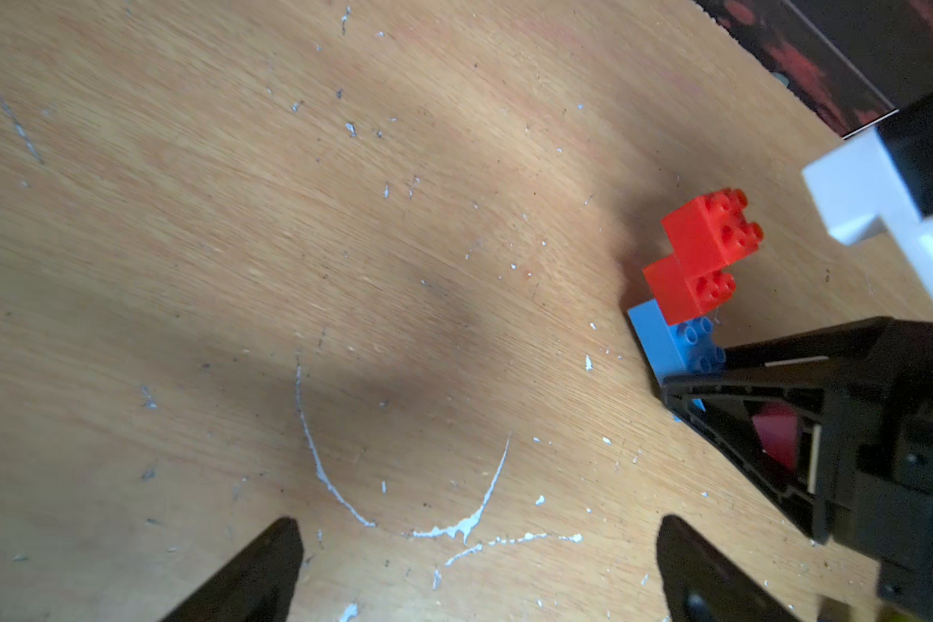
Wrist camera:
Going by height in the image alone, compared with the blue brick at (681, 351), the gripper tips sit lower.
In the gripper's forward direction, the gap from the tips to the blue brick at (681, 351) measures 10 centimeters.
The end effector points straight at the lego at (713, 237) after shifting 11 centimeters to the right and 5 centimeters up.
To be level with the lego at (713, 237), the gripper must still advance 10 centimeters.
